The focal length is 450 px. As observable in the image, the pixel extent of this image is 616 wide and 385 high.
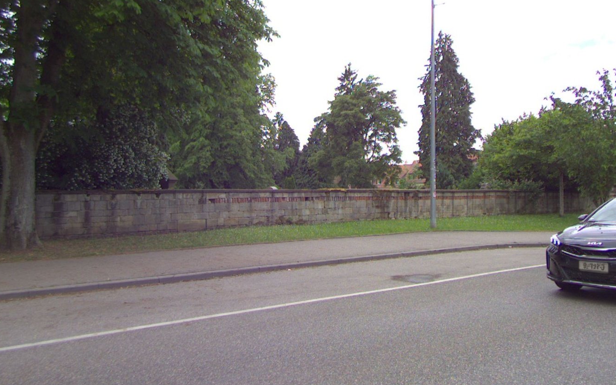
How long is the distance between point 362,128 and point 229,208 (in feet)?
151

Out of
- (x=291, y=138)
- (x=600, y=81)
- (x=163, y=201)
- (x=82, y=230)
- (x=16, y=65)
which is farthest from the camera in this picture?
(x=291, y=138)

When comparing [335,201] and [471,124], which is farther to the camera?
[471,124]

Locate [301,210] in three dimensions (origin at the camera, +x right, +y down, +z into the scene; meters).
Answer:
(-0.27, 0.64, 17.35)

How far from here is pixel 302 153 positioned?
69.8m

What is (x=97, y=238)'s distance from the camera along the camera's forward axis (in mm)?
11810

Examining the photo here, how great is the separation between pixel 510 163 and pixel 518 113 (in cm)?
812

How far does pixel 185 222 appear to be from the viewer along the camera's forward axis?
14.5 m

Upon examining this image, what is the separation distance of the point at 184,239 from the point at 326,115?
40.7m

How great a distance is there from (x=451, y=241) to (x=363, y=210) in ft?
21.6

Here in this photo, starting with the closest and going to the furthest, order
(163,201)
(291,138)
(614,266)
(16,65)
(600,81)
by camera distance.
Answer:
(614,266), (16,65), (163,201), (600,81), (291,138)

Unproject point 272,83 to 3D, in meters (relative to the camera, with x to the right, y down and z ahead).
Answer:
(-3.07, -9.09, 38.89)

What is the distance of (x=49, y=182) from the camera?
12.5 m

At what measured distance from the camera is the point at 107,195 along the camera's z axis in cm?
1313

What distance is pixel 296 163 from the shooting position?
233 ft

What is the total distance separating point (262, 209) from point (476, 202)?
13001 mm

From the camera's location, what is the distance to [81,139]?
42.5 ft

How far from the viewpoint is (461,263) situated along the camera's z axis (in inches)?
387

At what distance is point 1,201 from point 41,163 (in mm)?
2900

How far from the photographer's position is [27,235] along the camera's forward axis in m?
10.5

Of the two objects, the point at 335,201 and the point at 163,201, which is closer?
the point at 163,201

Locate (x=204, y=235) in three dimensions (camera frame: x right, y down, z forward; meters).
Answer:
(-2.86, 1.15, 12.49)

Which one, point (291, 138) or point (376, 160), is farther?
point (291, 138)
